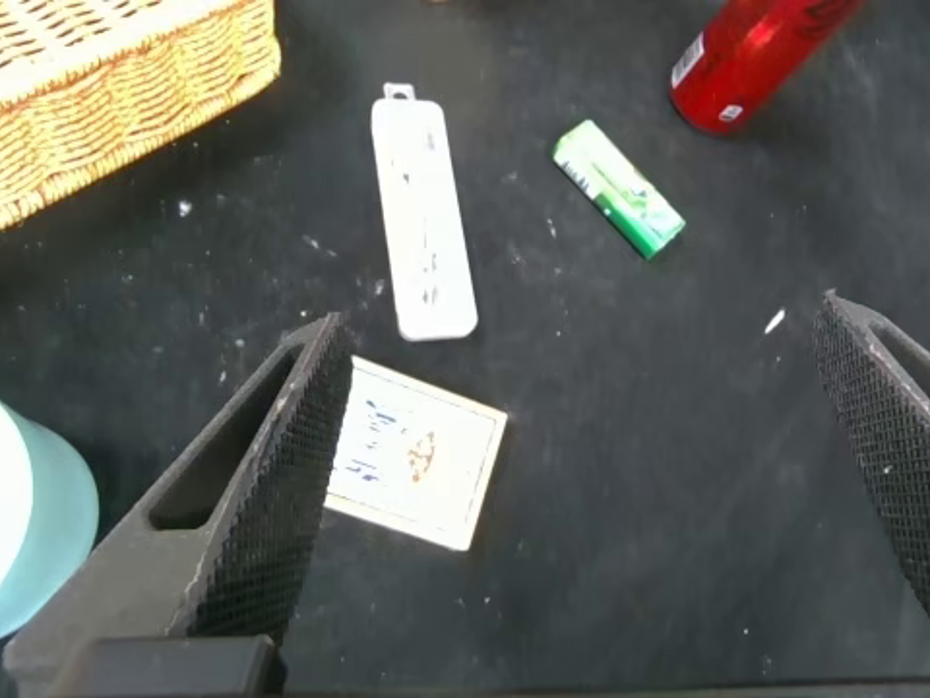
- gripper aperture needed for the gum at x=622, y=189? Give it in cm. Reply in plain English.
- 3.1 cm or so.
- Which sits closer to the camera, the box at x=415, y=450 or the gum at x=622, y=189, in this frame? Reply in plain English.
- The box, by the look of it.
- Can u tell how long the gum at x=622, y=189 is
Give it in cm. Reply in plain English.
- Maybe 8.2 cm.
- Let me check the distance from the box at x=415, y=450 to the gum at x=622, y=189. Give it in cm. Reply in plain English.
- About 18.3 cm.
